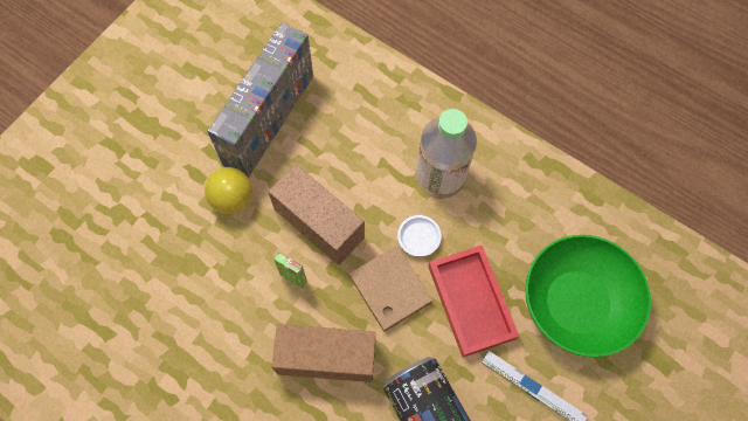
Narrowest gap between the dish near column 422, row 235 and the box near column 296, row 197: 40 millimetres
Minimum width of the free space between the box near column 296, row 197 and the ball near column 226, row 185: 26 millimetres
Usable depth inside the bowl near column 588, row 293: 40 millimetres
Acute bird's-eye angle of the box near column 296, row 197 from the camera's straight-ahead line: 49 degrees
